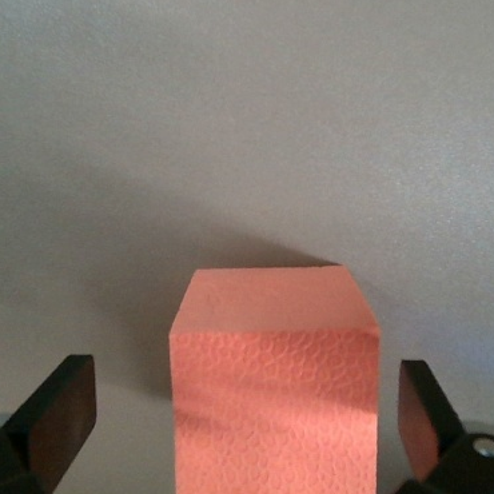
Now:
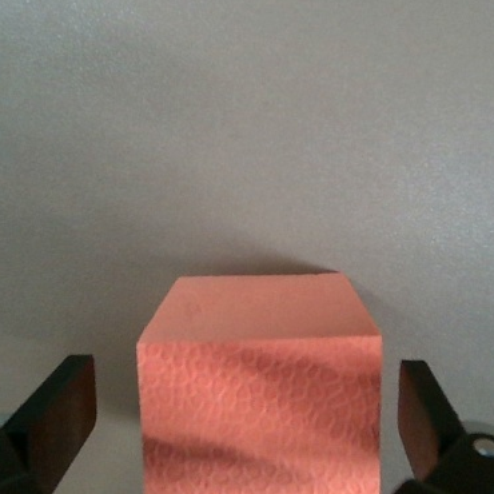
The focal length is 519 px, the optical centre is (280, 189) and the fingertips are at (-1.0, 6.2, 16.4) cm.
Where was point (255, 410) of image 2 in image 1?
[271, 390]
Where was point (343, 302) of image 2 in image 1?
[345, 294]
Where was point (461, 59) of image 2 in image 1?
[454, 71]
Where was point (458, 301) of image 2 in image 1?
[448, 290]
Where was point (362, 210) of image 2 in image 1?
[362, 209]
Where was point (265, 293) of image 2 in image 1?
[275, 285]
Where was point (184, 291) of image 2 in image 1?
[204, 284]
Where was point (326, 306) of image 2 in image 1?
[330, 298]
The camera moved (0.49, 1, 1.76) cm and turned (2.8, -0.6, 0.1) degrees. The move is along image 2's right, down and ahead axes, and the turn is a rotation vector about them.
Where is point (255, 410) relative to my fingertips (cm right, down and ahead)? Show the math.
In image 1: (271, 390)
Lens distortion: small
Corrected for the turn = (271, 390) rotated by (-2.8, 0.6, -0.1) degrees = (277, 420)
Disparity in x = 277 - 255 = 22 px
Pixels from centre = 277 - 280 = -3 px
Depth = (focal length * move right - pixels from centre * move ahead) / disparity = (519 * 0.49 - (-3) * 1.76) / 22 = (254.31 - (-5.28)) / 22 = 259.59 / 22 = 11.8 cm
Right of the camera = (x - centre x) * depth / focal length = (255 - 280) * 11.8 / 519 = -0.6 cm
Down from the camera = (y - centre y) * depth / focal length = (410 - 189) * 11.8 / 519 = 5.0 cm
Offset = (right, down, depth) - fingertips = (-0.6, 5.0, 11.8) - (-1.0, 6.2, 16.4) = (0.4, -1.2, -4.6) cm
Is that point where the fingertips would close? maybe
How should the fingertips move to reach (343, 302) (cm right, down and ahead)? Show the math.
In image 1: (345, 294)
Lens distortion: small
Corrected for the turn = (345, 294) rotated by (-2.8, 0.6, -0.1) degrees = (351, 321)
Disparity in y = 321 - 302 = 19 px
Pixels from centre = 321 - 189 = 132 px
Depth = (focal length * move down - pixels from centre * move ahead) / disparity = (519 * 1 - 132 * 1.76) / 19 = (519 - 232.32) / 19 = 286.68 / 19 = 15.1 cm
Right of the camera = (x - centre x) * depth / focal length = (343 - 280) * 15.1 / 519 = 1.8 cm
Down from the camera = (y - centre y) * depth / focal length = (302 - 189) * 15.1 / 519 = 3.3 cm
Offset = (right, down, depth) - fingertips = (1.8, 3.3, 15.1) - (-1.0, 6.2, 16.4) = (2.8, -2.9, -1.3) cm
Is that point where the fingertips would close? no
